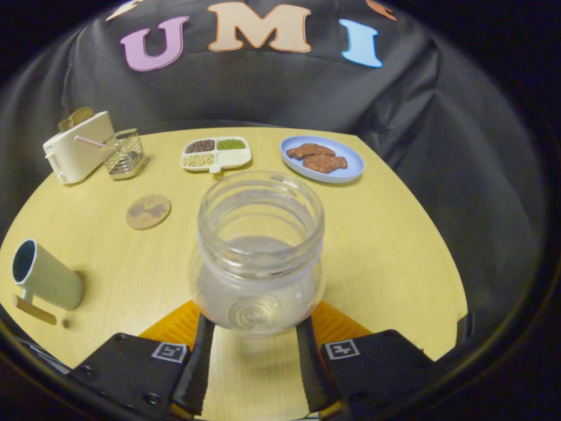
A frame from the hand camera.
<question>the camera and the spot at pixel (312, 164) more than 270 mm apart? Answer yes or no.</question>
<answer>yes</answer>
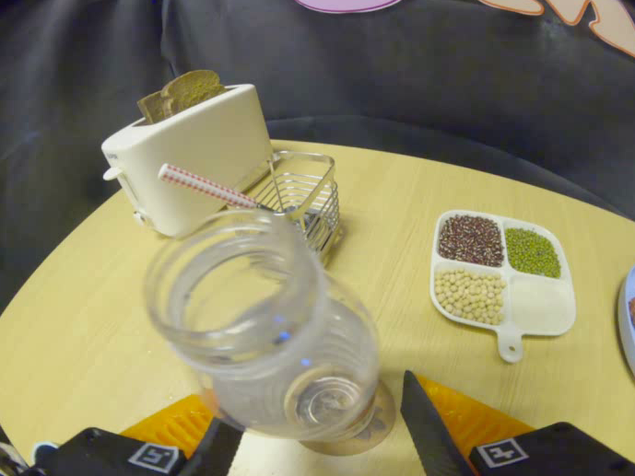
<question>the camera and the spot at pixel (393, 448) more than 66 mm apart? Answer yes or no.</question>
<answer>yes</answer>
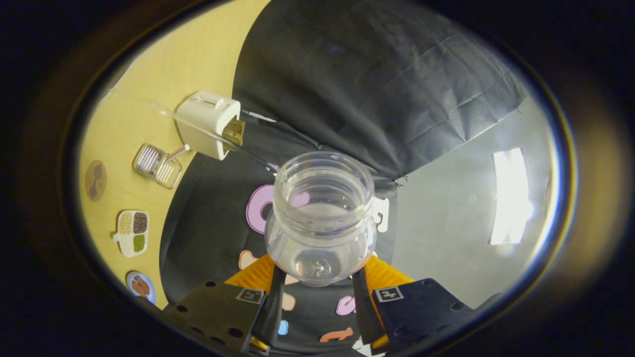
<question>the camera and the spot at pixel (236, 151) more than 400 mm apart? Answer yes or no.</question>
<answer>yes</answer>
